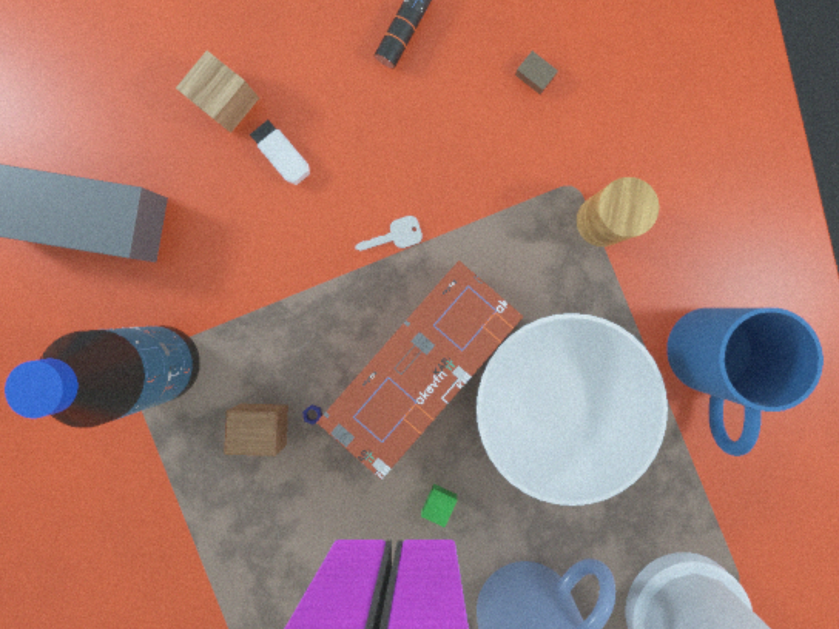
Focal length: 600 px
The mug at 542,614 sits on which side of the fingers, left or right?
right
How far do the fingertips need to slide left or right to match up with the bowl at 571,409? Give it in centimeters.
10.5 right
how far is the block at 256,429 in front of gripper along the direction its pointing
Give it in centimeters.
30.8
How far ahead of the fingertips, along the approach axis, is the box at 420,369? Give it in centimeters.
29.2
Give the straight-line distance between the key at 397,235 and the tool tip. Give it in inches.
14.2
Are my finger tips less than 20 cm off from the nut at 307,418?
No.
